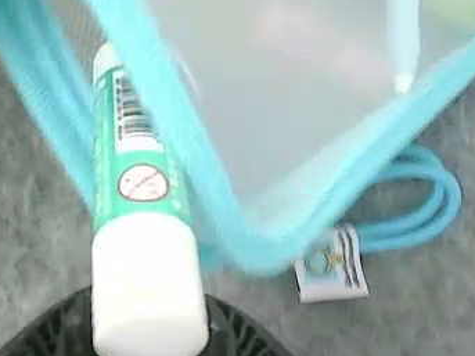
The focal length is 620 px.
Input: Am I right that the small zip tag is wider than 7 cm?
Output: no
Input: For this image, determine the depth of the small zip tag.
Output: 26.1 cm
